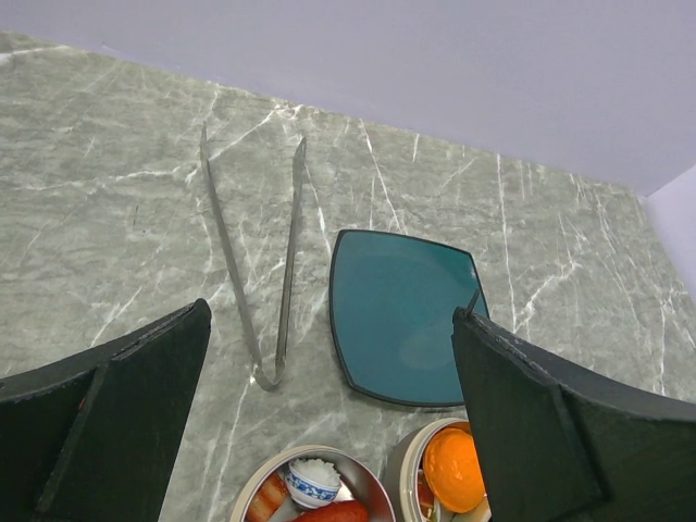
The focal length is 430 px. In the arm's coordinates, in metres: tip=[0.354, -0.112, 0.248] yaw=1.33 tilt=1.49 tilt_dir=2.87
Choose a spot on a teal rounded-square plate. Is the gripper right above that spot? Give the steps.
Teal rounded-square plate: pixel (397, 287)
Spot straight below the gripper: (222, 443)
Gap right in the picture ≈ 0.149 m
Gap up in the picture ≈ 0.165 m
Picture right, in the arm's axes = (cos(yaw), sin(yaw)) = (cos(1.33), sin(1.33)) = (0.238, 0.971)
Picture up, in the arm's axes = (-sin(yaw), cos(yaw)) = (-0.971, 0.238)
Move = gap right × picture right + gap up × picture up = 0.149 × (0.238, 0.971) + 0.165 × (-0.971, 0.238) = (-0.125, 0.184) m
Goal = tip + move = (0.354, -0.112) + (-0.125, 0.184) = (0.229, 0.072) m
Length of the move = √((-0.125)² + 0.184²) = 0.222 m
Lined up (within 0.02 m)? 0.222 ≥ 0.02, so no
